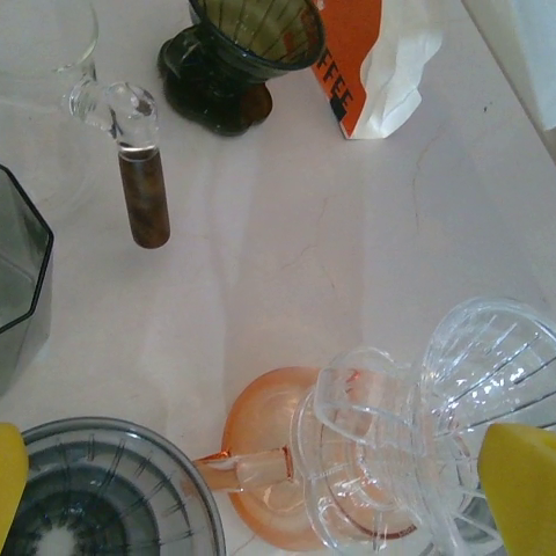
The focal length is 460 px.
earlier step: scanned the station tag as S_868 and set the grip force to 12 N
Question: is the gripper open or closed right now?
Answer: open

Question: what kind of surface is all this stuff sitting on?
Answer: a pale, whitish tabletop

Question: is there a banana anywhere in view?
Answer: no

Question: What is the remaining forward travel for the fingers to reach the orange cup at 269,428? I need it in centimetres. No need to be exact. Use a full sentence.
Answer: The orange cup at 269,428 lies ahead of the gripper tips, along the gripper axis, by 15 centimeters.

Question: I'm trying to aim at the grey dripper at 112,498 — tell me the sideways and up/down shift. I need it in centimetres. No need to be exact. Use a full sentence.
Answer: The planar move that aligns the end effector with the grey dripper at 112,498 is 6 centimeters to the left and 10 centimeters down.

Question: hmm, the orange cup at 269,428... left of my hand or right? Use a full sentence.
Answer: With the gripper as reference, the orange cup at 269,428 sits to the right.

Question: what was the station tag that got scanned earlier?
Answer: S_868

